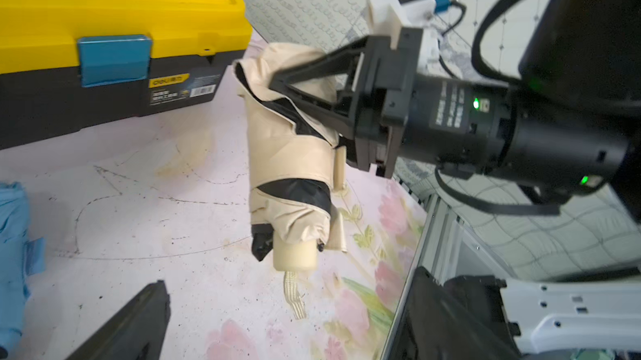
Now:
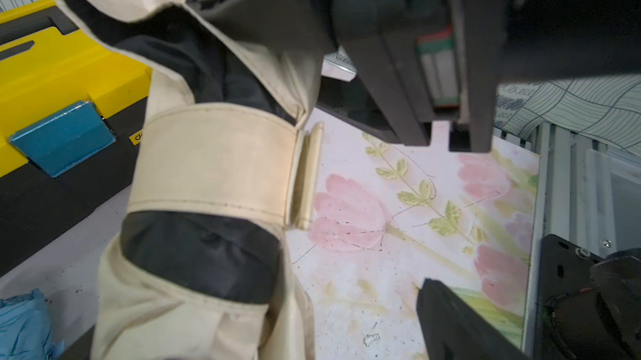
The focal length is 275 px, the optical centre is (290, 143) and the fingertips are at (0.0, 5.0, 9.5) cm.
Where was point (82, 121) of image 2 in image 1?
[136, 53]
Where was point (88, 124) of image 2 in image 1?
[138, 57]
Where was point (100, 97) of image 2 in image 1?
[158, 40]
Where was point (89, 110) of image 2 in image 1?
[146, 46]
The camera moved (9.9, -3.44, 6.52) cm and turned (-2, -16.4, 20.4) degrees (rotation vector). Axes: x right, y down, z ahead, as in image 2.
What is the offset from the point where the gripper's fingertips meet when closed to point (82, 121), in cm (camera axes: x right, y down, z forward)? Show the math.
Same point in image 1: (136, 53)
Lens distortion: small
Corrected for the turn = (136, 53) rotated by (2, 16.4, -20.4) degrees = (205, 94)
Parallax in x = 205 - 82 = 123 px
Pixels from centre = 205 - 290 = -85 px
Depth = (focal length * move right - pixels from centre * move ahead) / parallax = (275 * 9.9 - (-85) * 6.52) / 123 = (2722.5 - (-554.2)) / 123 = 3276.7 / 123 = 26.6 cm
Right of the camera ≈ -20.0 cm
Down from the camera ≈ -1.9 cm
Offset = (right, down, depth) - fingertips = (-20.0, -1.9, 26.6) - (0.0, 5.0, 9.5) = (-20.0, -6.9, 17.1) cm
Would the fingertips close on that exact spot? no
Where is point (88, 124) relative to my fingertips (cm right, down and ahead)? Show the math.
Same point in image 1: (138, 57)
Lens distortion: small
Corrected for the turn = (138, 57) rotated by (2, 16.4, -20.4) degrees = (208, 96)
Parallax in x = 208 - 88 = 120 px
Pixels from centre = 208 - 290 = -82 px
Depth = (focal length * move right - pixels from centre * move ahead) / parallax = (275 * 9.9 - (-82) * 6.52) / 120 = (2722.5 - (-534.64)) / 120 = 3257.14 / 120 = 27.1 cm
Right of the camera ≈ -19.8 cm
Down from the camera ≈ -1.7 cm
Offset = (right, down, depth) - fingertips = (-19.8, -1.7, 27.1) - (0.0, 5.0, 9.5) = (-19.8, -6.7, 17.6) cm
Would the fingertips close on that exact spot? no
